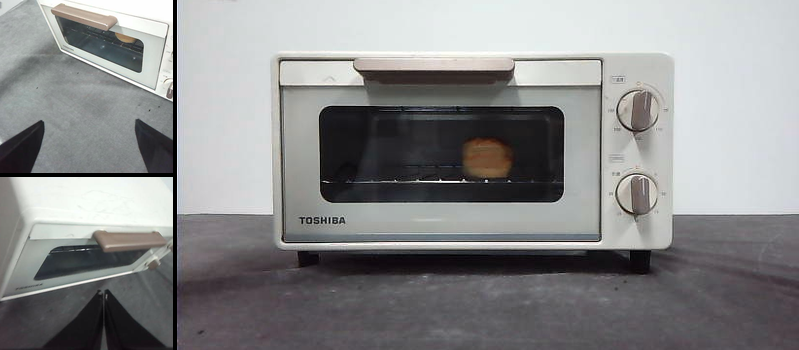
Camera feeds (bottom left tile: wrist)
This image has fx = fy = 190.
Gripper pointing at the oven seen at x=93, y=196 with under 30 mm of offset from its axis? no
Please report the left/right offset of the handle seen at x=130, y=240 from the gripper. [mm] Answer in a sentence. With respect to the gripper tips, the lateral displacement of the handle seen at x=130, y=240 is 34 mm to the right.
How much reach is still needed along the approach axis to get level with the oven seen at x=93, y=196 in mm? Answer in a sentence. Looking down the gripper's axis, the fingertips are behind the oven seen at x=93, y=196 by 143 mm.
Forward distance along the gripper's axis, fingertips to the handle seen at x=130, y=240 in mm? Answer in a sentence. The fingertips would draw even with the handle seen at x=130, y=240 after a forward move of 134 mm.
